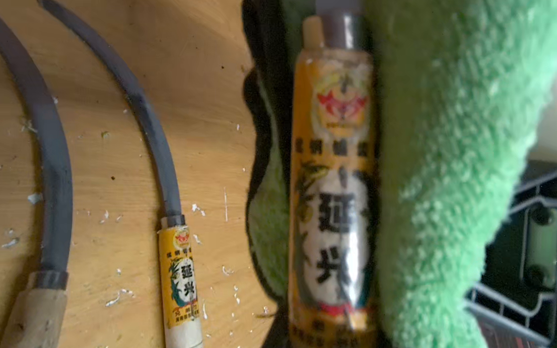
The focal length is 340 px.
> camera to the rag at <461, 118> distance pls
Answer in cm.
~5.4 centimetres
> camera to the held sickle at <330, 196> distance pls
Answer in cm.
~6.5 centimetres
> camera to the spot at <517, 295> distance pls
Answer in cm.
~12.1 centimetres
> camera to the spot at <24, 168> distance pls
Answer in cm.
~20.9 centimetres
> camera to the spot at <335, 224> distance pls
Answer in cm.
~6.5 centimetres
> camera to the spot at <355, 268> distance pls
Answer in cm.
~6.6 centimetres
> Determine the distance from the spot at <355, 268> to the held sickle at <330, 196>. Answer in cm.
~1.4 centimetres
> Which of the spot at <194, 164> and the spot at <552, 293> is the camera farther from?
the spot at <194, 164>
